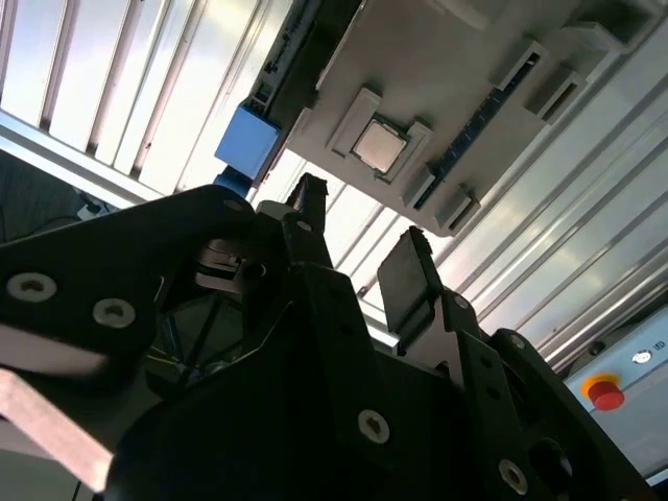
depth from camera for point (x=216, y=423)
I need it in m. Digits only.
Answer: 0.064
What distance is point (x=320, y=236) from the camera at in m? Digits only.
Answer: 0.120
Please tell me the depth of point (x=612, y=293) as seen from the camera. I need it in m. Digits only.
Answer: 0.405
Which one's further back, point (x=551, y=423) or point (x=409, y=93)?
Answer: point (x=409, y=93)
